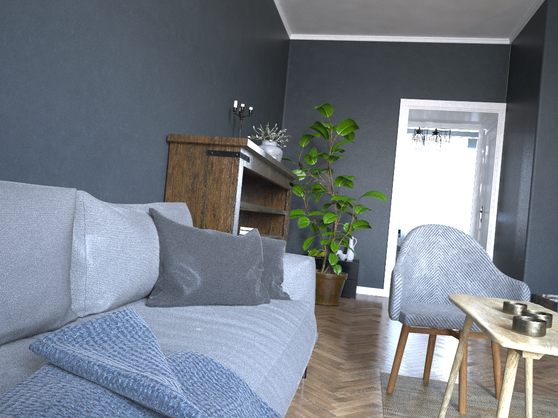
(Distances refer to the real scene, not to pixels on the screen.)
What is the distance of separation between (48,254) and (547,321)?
1.24 m

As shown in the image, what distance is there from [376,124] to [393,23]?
3.59 feet

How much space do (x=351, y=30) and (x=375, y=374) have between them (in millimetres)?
4241

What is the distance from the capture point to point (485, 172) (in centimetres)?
614

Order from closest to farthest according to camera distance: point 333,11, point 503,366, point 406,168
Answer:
point 503,366
point 333,11
point 406,168

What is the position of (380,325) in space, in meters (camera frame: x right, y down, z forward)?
(0.80, 0.86, 3.81)

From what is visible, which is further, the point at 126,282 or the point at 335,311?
the point at 335,311

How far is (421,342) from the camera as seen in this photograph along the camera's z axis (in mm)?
3354

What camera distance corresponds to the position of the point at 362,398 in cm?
214

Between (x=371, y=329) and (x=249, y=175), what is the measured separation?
1689 millimetres

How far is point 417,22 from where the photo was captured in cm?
516

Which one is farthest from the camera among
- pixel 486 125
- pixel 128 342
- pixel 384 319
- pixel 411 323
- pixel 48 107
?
pixel 486 125

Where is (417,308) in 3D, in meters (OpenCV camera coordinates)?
(0.63, 0.42, 2.19)

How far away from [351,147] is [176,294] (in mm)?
4323

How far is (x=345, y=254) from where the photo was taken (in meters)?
5.35

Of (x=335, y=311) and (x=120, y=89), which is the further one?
(x=335, y=311)

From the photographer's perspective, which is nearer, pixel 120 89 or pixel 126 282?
pixel 126 282

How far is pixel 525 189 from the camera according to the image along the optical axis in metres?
4.41

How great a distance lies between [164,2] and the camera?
2.49m

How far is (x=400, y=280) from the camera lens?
2.16 metres

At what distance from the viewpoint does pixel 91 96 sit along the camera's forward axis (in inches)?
76.0

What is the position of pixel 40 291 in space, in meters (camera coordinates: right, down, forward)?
(-0.55, 0.17, 1.11)

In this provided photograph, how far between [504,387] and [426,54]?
508 centimetres
